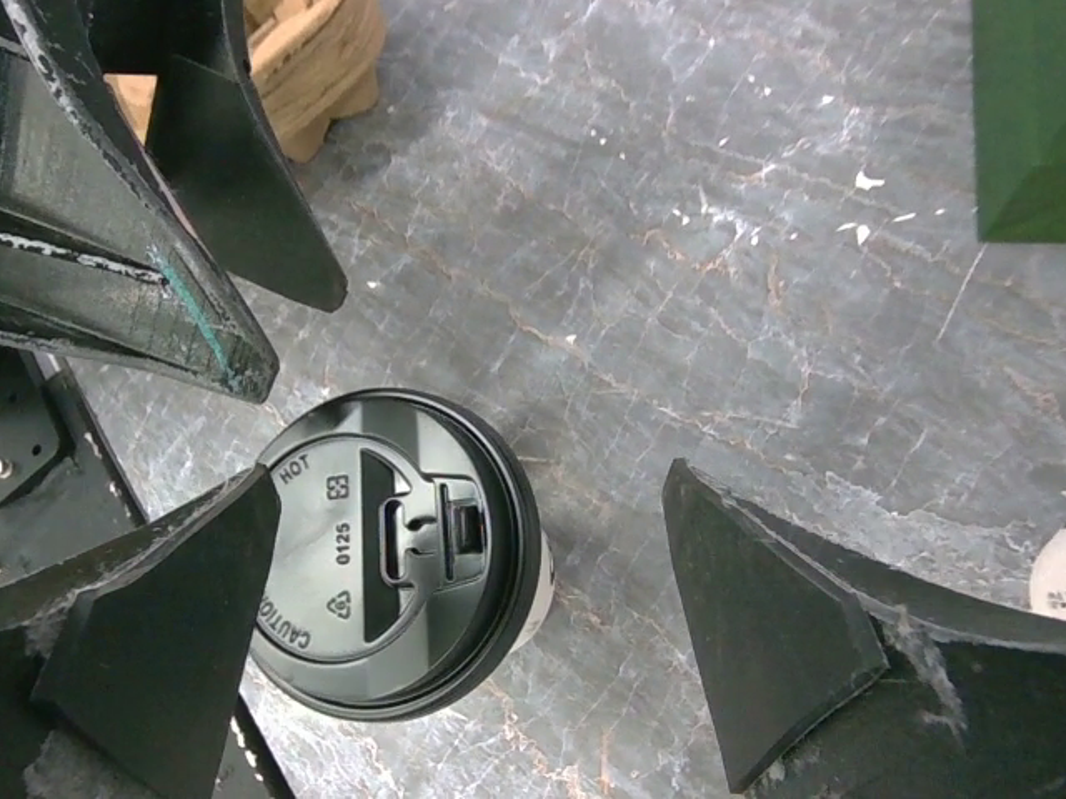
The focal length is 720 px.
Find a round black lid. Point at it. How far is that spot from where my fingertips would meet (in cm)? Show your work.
Where the fingertips would meet: at (468, 483), depth ≈ 15.0 cm
Round black lid: at (393, 606), depth ≈ 17.8 cm
Ahead = object depth - fingertip depth = 17.8 - 15.0 = 2.8 cm
Right of the fingertips ≈ -1.9 cm
Down from the fingertips ≈ 3.4 cm
Distance = √(ahead² + right² + down²) = √(2.8² + (-1.9)² + 3.4²) = 4.8 cm
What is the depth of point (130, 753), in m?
0.087
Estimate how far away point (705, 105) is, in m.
0.338
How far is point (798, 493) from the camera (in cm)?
27.5
